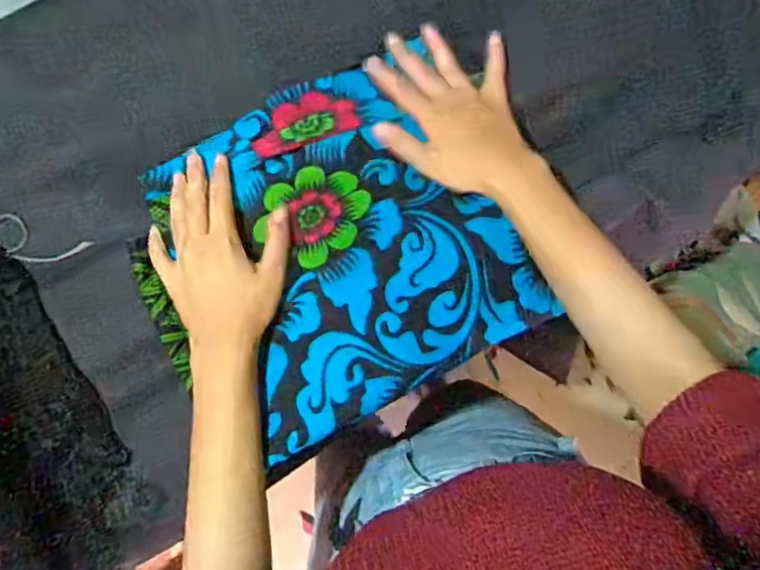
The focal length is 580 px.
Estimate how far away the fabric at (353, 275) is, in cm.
46.4
